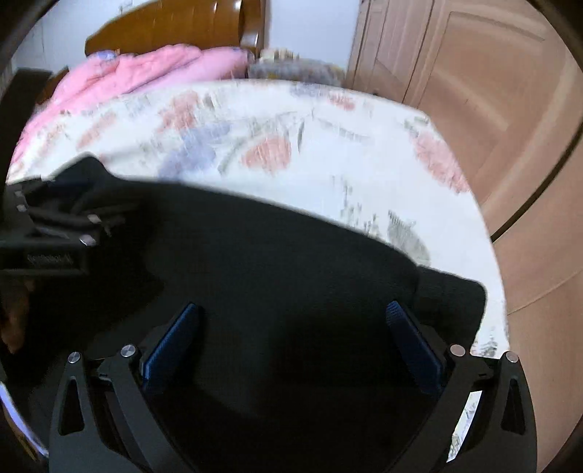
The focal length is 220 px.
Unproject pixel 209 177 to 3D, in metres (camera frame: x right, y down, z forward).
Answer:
(-0.071, -0.054, 0.176)

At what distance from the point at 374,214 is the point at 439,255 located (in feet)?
0.211

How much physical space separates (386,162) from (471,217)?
0.109 meters

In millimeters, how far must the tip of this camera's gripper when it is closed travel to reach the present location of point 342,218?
72

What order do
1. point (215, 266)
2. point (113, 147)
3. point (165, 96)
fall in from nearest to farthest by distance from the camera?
point (215, 266) < point (113, 147) < point (165, 96)

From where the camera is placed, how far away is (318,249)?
122 millimetres

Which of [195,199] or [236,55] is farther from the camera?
[236,55]

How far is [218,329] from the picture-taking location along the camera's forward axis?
0.102 metres

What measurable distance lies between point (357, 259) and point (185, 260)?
9.7cm

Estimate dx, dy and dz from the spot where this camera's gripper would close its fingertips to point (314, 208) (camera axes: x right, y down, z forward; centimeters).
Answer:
(1.5, -6.1, 3.6)

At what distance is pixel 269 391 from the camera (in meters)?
0.087

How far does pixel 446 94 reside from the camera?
236 mm

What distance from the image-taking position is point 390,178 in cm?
19.1

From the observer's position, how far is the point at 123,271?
0.109 meters

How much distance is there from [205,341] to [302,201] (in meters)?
0.118

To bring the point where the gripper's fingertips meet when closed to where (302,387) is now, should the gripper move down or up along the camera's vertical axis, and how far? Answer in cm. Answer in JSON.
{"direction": "down", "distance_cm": 3.2}

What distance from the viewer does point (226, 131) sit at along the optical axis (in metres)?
0.212

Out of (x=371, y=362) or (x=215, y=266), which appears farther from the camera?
(x=215, y=266)

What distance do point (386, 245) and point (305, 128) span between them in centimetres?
16.3

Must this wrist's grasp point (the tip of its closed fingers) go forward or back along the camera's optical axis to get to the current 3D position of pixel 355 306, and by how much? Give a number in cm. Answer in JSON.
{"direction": "back", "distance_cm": 2.0}

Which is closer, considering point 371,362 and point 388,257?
point 371,362

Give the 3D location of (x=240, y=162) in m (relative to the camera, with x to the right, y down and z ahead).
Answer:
(-0.047, -0.070, 0.187)

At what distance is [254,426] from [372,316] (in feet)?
0.266

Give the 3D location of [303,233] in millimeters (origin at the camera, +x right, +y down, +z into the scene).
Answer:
(6, -5, 127)

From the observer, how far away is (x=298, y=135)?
0.701 feet

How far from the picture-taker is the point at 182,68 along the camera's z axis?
0.746 meters

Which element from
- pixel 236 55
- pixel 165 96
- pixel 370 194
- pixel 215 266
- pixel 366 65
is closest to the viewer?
pixel 215 266
